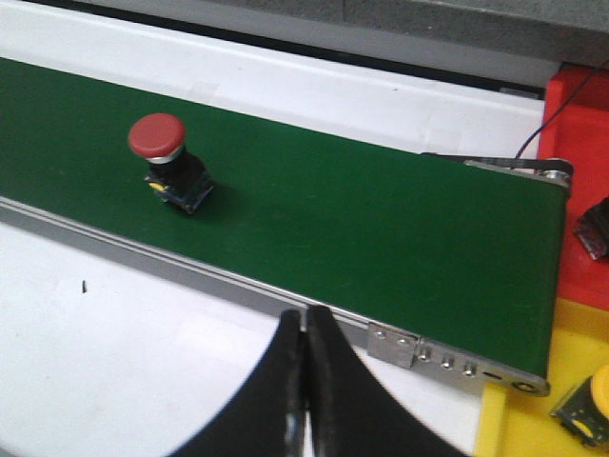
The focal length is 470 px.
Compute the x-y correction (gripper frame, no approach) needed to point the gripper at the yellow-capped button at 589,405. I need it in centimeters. To line the gripper up with the yellow-capped button at 589,405 in its own frame, it should move 17.4 cm to the right and 14.0 cm down.
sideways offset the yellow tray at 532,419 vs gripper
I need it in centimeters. The arm's lateral step to align the jaws with the yellow tray at 532,419 is 15.8 cm to the right.
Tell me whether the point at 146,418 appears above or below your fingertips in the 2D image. In the 2D image, the point at 146,418 is below the fingertips.
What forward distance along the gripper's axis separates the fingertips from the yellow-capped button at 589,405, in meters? Projected onto the approach axis, the distance from the fingertips to the yellow-capped button at 589,405 comes to 0.136 m.
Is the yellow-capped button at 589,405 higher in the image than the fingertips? No.
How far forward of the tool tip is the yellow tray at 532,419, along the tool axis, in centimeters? Along where the gripper points, the separation between its tips and the yellow tray at 532,419 is 16.4 cm.
